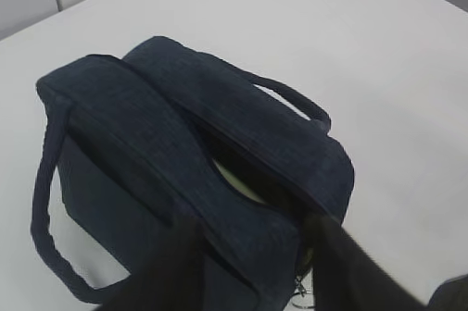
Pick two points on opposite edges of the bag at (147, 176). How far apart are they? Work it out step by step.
Physical size ≈ 18.2 cm
Endpoints: (47, 133), (302, 244)
Apparent size = sqrt((302 - 47)^2 + (244 - 133)^2) = 278 px
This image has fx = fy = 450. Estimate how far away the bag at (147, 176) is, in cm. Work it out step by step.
Distance = focal length * physical size / apparent size = 450 * 18.2 / 278 = 29.5 cm
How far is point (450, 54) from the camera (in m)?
0.640
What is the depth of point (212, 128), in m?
0.326
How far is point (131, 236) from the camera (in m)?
0.366
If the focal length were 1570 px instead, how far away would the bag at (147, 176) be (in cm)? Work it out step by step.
Distance = focal length * physical size / apparent size = 1570 * 18.2 / 278 = 102.8 cm
